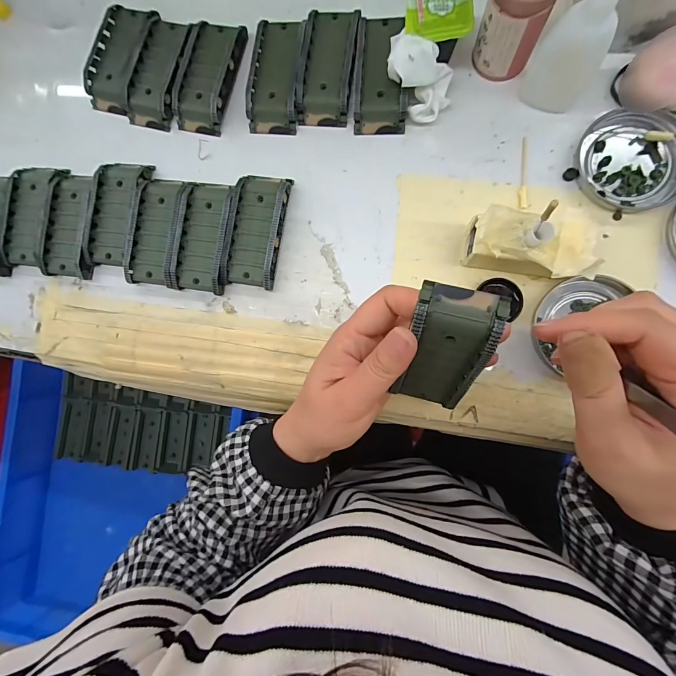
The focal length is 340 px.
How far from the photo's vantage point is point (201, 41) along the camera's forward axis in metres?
0.311

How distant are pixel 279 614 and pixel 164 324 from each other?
234 mm

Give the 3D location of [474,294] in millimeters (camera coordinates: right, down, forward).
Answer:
(67, -21, 170)

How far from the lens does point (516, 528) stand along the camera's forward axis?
0.838ft

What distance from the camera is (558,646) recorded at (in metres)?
0.161

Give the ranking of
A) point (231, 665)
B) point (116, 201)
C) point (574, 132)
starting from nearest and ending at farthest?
point (231, 665) → point (574, 132) → point (116, 201)

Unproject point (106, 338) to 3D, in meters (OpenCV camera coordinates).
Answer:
(-0.206, 0.001, 0.307)

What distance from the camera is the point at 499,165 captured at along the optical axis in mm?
281

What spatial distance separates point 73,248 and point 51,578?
0.582m

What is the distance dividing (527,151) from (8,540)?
32.66 inches

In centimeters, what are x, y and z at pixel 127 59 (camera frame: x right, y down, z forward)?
(-19.3, -25.5, 31.5)

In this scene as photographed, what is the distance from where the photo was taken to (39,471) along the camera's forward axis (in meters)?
0.552

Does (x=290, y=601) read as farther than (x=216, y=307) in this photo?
No

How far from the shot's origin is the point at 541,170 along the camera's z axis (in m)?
0.274

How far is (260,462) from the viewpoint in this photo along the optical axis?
0.823 ft

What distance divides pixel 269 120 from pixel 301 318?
17.7cm

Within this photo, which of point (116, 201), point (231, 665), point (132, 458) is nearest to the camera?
point (231, 665)

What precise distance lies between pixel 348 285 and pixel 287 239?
6.7cm

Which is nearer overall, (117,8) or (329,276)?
(329,276)

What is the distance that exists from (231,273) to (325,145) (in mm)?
139

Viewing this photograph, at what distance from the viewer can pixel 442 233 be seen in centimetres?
27.9

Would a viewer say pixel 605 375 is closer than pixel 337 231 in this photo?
Yes

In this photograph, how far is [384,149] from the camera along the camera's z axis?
29.4 centimetres
